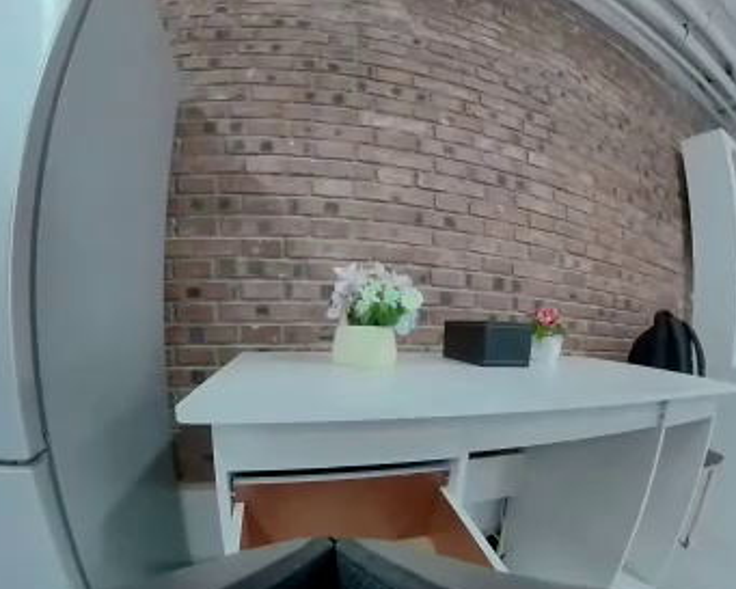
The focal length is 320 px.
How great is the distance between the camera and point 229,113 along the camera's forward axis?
0.885m

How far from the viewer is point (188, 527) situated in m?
0.694

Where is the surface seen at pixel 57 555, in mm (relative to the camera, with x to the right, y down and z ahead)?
(-366, 279, 201)

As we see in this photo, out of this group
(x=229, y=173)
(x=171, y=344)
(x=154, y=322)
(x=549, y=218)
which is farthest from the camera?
(x=549, y=218)

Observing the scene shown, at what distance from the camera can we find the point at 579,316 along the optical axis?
1170 millimetres

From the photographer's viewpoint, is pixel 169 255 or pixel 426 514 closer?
pixel 426 514

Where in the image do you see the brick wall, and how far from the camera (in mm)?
(409,128), 1024 mm

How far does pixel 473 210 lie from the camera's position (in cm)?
106.2

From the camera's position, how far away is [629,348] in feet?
4.135

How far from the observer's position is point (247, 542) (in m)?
0.293

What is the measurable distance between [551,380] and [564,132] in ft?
3.796

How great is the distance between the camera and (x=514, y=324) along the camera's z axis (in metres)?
0.683

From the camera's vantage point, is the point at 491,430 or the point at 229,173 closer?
the point at 491,430

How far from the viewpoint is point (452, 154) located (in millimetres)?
1057

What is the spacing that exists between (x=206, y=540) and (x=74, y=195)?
929 millimetres

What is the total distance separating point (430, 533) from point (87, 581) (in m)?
0.508

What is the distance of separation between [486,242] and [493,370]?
56.3 centimetres

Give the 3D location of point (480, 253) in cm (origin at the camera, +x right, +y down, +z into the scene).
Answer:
(35.9, -13.9, 105.6)
